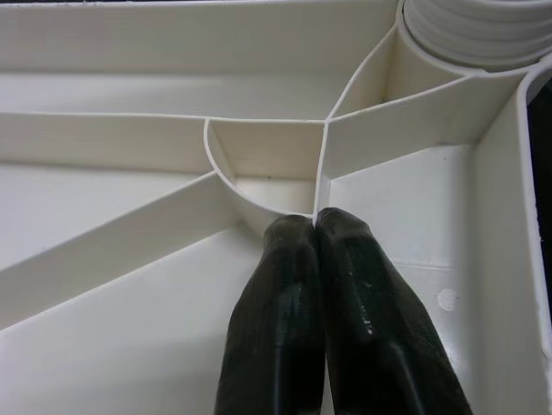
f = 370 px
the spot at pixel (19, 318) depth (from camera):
140 mm.
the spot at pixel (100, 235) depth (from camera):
122 mm.
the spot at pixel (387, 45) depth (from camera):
122 mm.
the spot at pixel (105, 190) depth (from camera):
159 mm.
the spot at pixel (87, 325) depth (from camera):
134 mm.
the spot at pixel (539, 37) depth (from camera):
91 mm.
